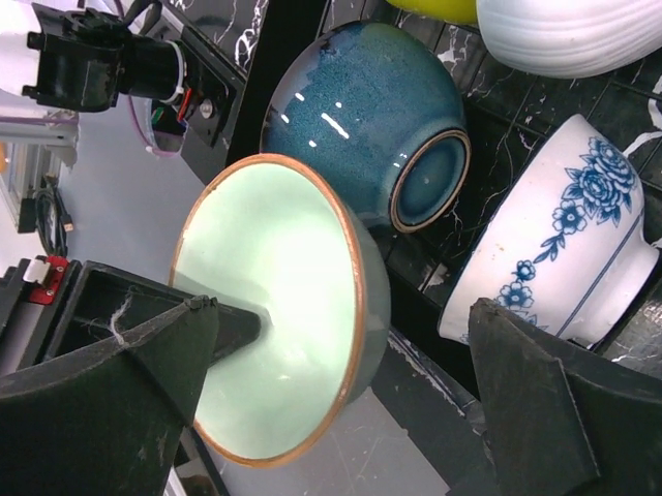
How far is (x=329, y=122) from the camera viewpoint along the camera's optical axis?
206 millimetres

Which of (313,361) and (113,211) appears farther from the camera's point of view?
(113,211)

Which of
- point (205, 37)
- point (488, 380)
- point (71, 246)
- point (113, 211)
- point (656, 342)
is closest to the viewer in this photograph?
point (488, 380)

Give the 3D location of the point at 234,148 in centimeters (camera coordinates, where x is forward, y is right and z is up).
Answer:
(35.2, -7.4, 7.7)

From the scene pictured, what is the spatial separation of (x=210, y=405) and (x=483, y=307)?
13.1cm

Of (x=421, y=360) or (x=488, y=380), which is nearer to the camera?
(x=488, y=380)

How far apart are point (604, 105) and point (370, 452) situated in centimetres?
31.1

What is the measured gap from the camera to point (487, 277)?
0.162 meters

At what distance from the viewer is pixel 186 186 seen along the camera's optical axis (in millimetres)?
541

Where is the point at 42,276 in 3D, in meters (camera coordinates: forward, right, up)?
(0.179, -0.110, -0.011)

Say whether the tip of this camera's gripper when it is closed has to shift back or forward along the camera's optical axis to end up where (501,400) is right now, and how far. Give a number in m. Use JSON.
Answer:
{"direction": "back", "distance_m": 0.036}

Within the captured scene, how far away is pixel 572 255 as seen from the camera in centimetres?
15.3

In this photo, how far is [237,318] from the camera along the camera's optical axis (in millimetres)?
212

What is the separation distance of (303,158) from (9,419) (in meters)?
0.168

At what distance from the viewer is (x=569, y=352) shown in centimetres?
9.0

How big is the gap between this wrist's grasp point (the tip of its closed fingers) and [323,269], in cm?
4.6

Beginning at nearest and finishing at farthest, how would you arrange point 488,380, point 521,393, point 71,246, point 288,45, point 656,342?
point 521,393 < point 488,380 < point 656,342 < point 288,45 < point 71,246

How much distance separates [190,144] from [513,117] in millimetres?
373

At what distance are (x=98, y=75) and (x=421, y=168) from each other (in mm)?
341

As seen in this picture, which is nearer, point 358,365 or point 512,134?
point 358,365

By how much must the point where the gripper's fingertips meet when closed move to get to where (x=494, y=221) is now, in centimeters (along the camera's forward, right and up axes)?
(0.6, 5.5, 2.8)

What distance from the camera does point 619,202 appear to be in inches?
6.10

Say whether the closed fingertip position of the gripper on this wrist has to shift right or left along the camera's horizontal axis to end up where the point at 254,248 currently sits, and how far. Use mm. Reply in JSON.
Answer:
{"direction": "left", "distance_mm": 38}

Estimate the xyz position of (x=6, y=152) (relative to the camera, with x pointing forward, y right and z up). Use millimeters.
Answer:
(951, -654, 193)

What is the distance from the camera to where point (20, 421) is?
6.6 cm

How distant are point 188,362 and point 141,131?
545mm

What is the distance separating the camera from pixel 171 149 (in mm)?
556
